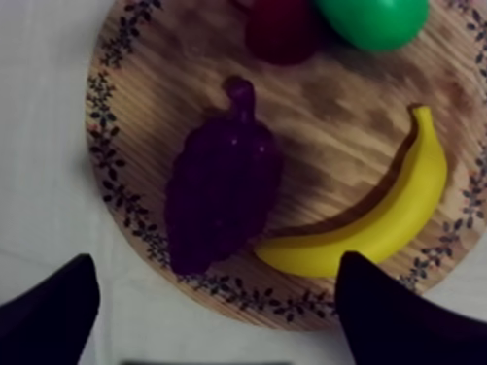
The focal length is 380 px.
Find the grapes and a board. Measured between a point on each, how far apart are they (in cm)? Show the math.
Grapes: pixel (221, 189), depth ≈ 20.9 cm
Board: pixel (333, 106), depth ≈ 23.5 cm
Difference across the image ≈ 9.0 cm
Depth difference = 23.5 - 20.9 = 2.6 cm
Distance = √(difference across the image² + depth difference²) = √(9.0² + 2.6²) = 9.4 cm
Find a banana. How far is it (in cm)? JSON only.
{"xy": [380, 214], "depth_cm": 22.1}
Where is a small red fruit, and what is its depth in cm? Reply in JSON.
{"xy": [283, 30], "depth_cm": 19.4}
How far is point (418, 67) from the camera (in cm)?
22.1
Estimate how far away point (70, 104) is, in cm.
25.8
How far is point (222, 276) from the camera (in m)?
0.26
